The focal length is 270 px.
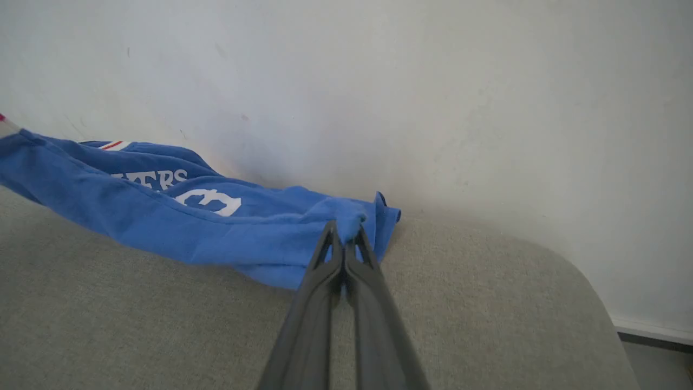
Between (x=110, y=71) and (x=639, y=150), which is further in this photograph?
(x=110, y=71)

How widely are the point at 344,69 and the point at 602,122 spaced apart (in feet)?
0.874

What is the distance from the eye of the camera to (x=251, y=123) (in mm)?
368

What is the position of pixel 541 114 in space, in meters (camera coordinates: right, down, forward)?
(0.200, -0.080, 0.265)

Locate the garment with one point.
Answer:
(178, 216)

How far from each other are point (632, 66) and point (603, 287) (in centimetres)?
36.2

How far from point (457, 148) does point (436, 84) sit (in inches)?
3.25

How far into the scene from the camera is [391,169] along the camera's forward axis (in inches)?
14.17

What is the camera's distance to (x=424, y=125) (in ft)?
1.000

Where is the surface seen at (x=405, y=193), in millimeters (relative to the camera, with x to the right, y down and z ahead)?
(87, 0, 382)

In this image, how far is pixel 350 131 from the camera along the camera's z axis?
1.103ft

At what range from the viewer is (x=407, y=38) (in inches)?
9.80

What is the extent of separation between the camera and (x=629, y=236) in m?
0.334

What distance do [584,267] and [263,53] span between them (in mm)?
537

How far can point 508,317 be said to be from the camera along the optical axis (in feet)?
0.765

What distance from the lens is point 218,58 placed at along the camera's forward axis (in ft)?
1.022

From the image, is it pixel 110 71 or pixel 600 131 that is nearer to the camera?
pixel 600 131

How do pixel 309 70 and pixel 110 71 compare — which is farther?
pixel 110 71
